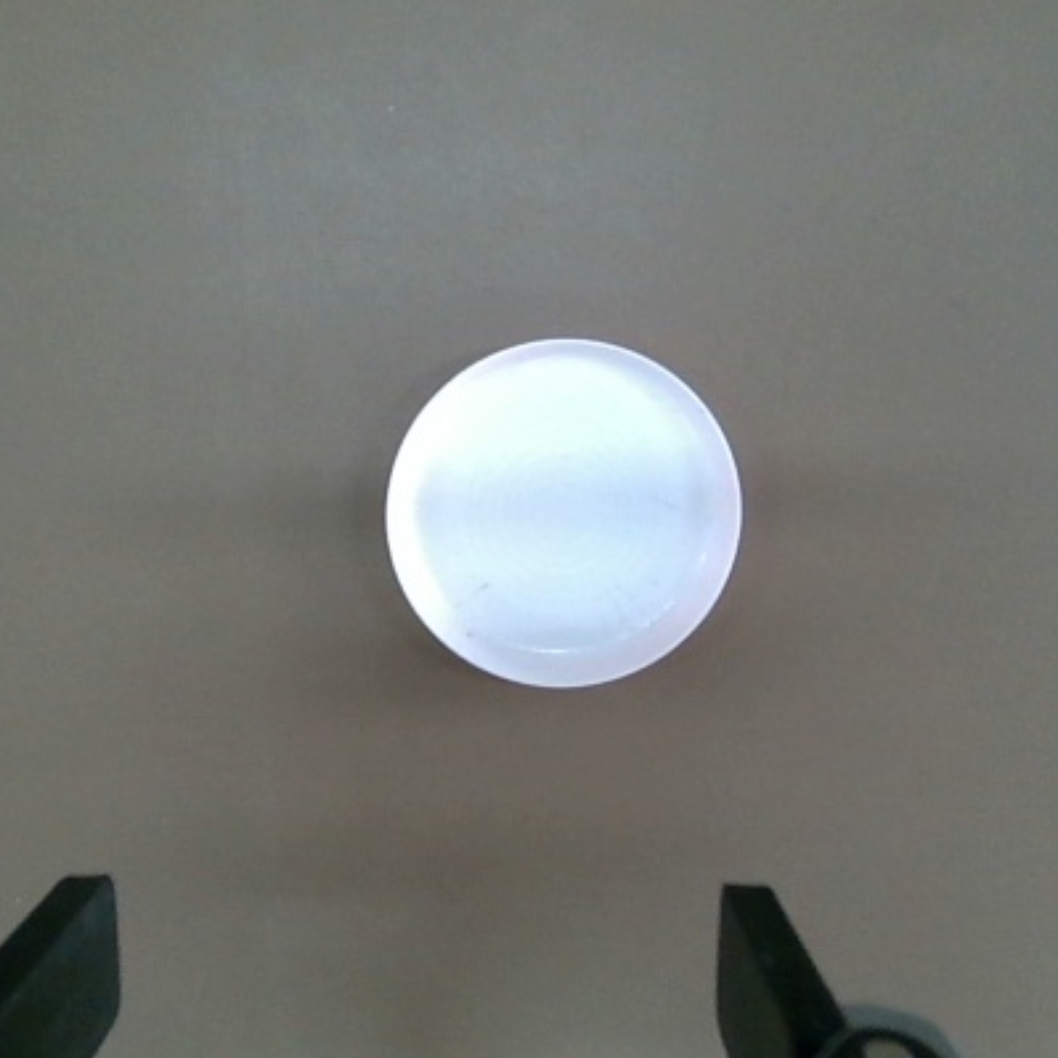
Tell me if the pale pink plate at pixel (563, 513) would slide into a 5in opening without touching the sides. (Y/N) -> N
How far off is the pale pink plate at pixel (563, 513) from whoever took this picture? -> About 54.6cm
